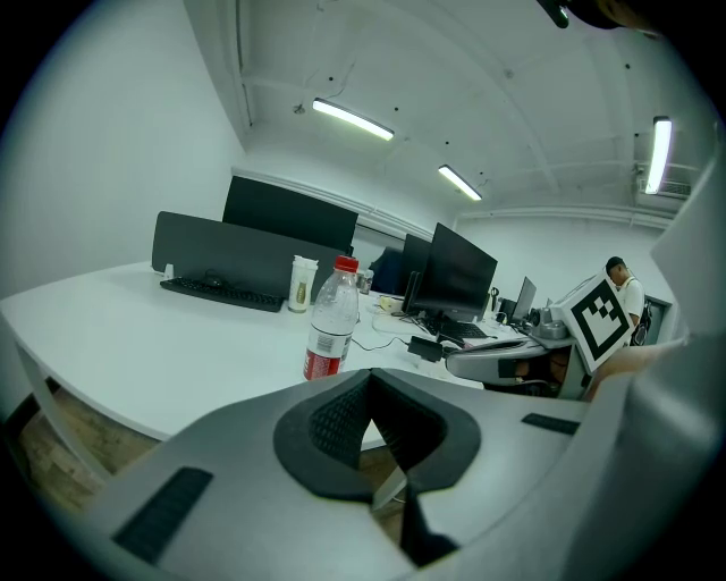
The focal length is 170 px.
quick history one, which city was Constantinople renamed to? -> Istanbul
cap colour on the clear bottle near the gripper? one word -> Red
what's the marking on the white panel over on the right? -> It has a black square marker with a blocky white pattern inside, like a fiducial tag.
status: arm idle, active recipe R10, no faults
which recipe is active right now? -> The active recipe is R10.
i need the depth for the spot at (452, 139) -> 81.9 inches.
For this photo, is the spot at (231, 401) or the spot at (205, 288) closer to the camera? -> The spot at (231, 401).
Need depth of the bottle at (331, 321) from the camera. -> 8.7 inches.
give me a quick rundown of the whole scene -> It's a fisheye view of an office with white desks, monitors and keyboards under strip lights. A clear plastic bottle stands on the desk just beyond the dark gripper fingers. A person in a cap is off to the right.
